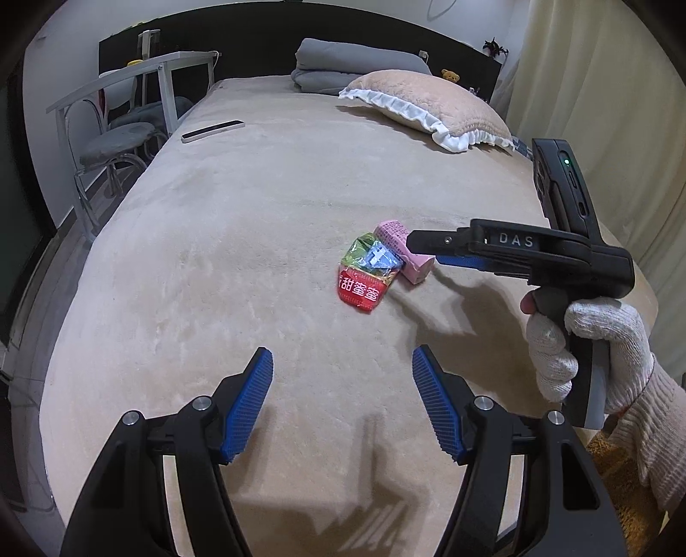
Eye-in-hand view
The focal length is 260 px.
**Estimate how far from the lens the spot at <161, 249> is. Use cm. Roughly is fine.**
Close to 22cm.

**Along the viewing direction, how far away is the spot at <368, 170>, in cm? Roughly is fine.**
Close to 40cm.

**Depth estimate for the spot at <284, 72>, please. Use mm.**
Somewhere near 1259mm.

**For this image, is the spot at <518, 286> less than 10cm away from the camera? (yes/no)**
No

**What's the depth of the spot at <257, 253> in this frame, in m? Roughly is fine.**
Maybe 0.24m.

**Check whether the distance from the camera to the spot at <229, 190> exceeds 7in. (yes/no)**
Yes

